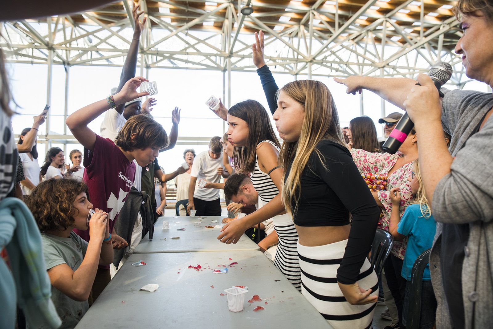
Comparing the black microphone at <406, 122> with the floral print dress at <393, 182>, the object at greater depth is the floral print dress.
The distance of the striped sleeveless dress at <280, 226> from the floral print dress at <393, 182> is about 83.3 centimeters.
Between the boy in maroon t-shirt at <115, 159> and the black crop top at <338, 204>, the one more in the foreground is the black crop top.
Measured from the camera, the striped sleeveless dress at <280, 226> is 177.7 centimeters away.
